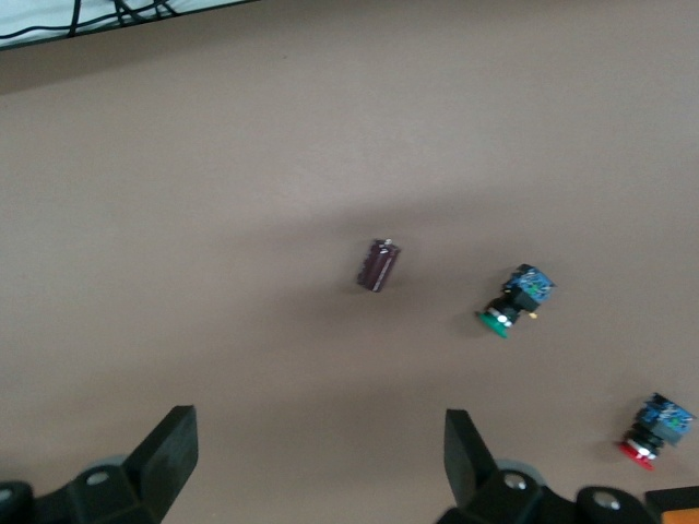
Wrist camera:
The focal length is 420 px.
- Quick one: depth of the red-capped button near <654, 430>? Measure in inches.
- 18 inches
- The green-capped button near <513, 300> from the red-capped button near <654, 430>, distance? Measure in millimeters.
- 217 millimeters
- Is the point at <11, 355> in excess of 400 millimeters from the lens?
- yes
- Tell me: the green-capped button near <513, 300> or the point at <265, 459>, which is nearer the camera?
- the green-capped button near <513, 300>
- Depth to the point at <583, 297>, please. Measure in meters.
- 0.46 meters
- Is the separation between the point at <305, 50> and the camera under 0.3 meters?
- no
